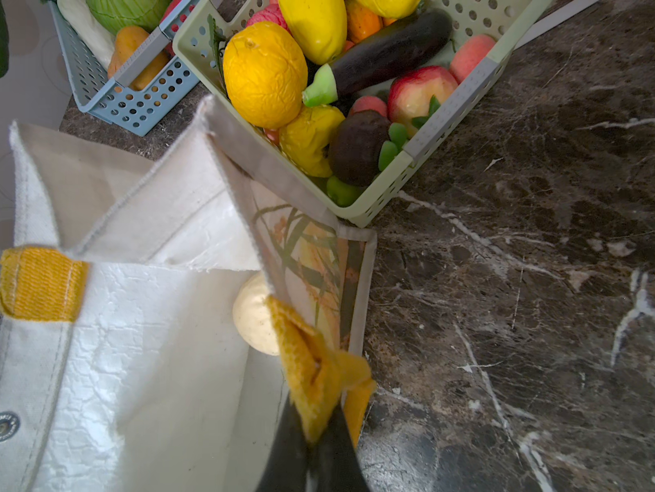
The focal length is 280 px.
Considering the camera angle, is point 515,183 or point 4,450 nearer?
point 4,450

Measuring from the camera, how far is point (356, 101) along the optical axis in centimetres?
27.1

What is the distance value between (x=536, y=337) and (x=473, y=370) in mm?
55

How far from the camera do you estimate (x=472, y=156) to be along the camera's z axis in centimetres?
26.8

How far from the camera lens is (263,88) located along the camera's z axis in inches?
8.35

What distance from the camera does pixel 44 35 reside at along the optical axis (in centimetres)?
48.0

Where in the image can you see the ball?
[254, 315]

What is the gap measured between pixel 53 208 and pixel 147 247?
0.052 m

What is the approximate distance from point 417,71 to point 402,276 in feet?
0.576

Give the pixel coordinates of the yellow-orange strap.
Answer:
(316, 374)

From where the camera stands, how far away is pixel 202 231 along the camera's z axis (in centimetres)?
12.4

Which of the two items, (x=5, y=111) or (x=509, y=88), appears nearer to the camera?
(x=509, y=88)

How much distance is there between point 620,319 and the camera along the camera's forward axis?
0.219 meters

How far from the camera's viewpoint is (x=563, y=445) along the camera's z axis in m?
0.216

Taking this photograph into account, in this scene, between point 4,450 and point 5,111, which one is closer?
point 4,450

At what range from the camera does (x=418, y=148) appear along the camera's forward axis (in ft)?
0.654

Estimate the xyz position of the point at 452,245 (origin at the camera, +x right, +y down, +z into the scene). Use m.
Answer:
(0.114, 0.000, 0.260)

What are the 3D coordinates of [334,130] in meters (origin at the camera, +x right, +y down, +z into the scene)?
(0.006, -0.098, 0.250)
